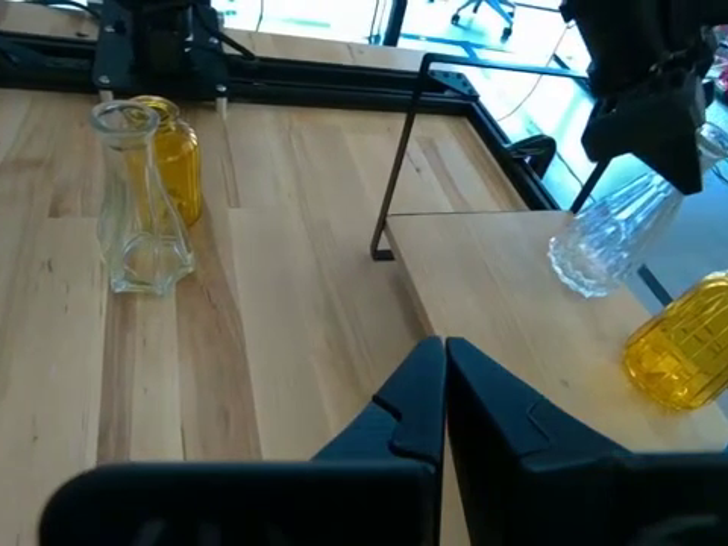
Q: How far does the camera sit from pixel <310, 208>? In centimeters, please. Digits only.
A: 46.3
Q: What depth does the camera see pixel <100, 445> at? In centimeters, please. Digits only.
A: 29.0
Q: Pixel <2, 126> — depth? In centimeters, please. Digits only.
A: 45.3
Q: Which is at less depth: pixel <693, 244> or pixel <167, 370>?
A: pixel <167, 370>
Q: How far away from the viewer does pixel <504, 38> sit? In centimeters, please. Digits only.
A: 326.7
Q: Tell me the distance from the viewpoint to pixel <79, 100>. In centimeters, please. Digits only.
A: 50.2
